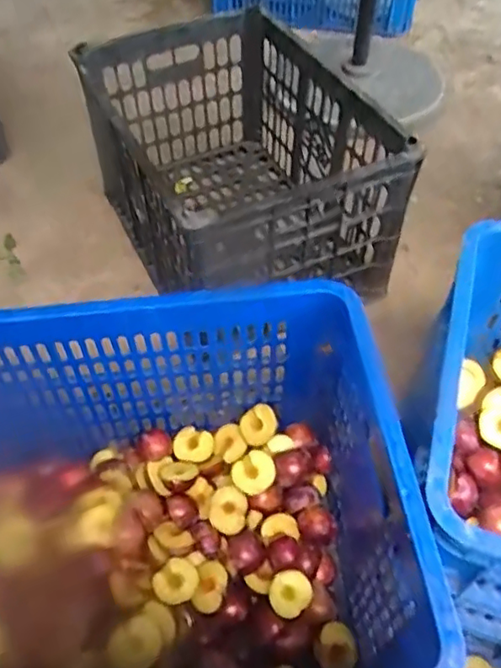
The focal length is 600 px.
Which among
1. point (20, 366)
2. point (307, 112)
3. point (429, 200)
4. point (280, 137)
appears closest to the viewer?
point (20, 366)

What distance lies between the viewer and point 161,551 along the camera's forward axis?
26.91 inches

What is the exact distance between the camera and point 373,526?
26.13 inches

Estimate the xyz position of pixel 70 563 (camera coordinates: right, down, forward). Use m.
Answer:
(-0.209, 0.267, 0.687)

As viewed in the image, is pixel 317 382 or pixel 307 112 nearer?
pixel 317 382

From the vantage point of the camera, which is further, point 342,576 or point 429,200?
point 429,200

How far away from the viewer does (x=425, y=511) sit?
0.462m

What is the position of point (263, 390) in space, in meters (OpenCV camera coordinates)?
(0.015, 0.069, 0.731)

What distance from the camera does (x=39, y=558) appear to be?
2.262 feet

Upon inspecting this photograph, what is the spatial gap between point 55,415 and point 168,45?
72.7 centimetres

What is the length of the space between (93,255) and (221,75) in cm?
42.6

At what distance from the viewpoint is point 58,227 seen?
1083mm

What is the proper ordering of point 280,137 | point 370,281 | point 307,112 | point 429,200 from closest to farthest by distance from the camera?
1. point 370,281
2. point 307,112
3. point 280,137
4. point 429,200

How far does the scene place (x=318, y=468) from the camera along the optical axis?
741 millimetres

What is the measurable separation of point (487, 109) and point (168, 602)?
4.361 feet

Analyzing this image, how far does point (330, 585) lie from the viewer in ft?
2.281

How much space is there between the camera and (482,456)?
2.273 feet

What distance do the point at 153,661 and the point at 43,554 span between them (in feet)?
0.581

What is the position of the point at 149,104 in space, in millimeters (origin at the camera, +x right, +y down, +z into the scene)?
(-189, -427, 1116)

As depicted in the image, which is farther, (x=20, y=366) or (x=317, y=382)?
(x=317, y=382)

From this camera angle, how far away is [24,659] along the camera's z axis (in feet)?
2.091

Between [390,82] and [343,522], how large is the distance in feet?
3.764

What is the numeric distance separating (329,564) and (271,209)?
1.420 ft
